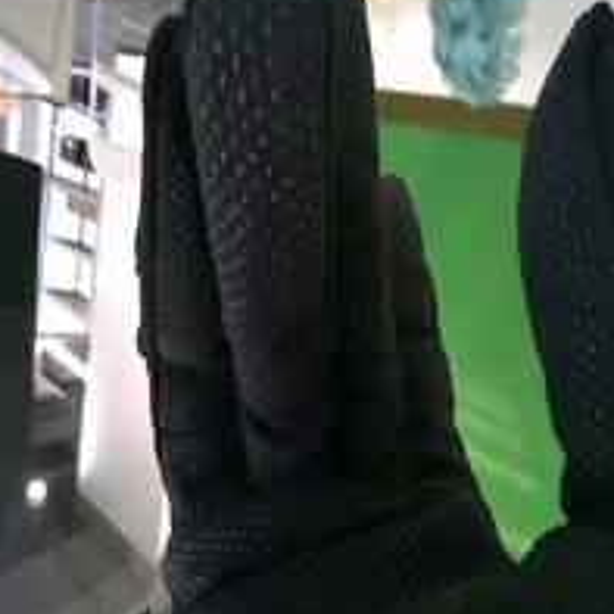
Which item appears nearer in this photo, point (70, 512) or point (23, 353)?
point (23, 353)

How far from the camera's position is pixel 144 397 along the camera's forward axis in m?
3.01

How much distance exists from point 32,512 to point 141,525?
1078mm

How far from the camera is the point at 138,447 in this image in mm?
3036

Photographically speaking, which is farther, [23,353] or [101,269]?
[101,269]

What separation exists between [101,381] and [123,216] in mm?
856

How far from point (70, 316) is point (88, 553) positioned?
1.79 metres

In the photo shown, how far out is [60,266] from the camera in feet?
14.26

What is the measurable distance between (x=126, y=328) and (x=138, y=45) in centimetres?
134.2

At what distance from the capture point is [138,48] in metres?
3.00

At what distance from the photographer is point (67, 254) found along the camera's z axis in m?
4.30

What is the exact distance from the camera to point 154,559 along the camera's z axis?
9.747ft

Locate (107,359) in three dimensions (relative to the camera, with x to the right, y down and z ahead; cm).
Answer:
(-176.2, 26.4, 319.7)

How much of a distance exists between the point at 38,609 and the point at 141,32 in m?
2.50

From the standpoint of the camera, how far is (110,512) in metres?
3.15

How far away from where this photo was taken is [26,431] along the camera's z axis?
70.2cm

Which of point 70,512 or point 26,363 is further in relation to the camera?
point 70,512

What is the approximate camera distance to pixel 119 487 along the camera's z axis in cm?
311.4

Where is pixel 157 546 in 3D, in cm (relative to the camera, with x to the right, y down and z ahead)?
(-122.4, 110.9, 295.2)

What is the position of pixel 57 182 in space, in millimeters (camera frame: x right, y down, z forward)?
(-2980, -841, 4328)

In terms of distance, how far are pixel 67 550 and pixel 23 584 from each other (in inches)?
12.20
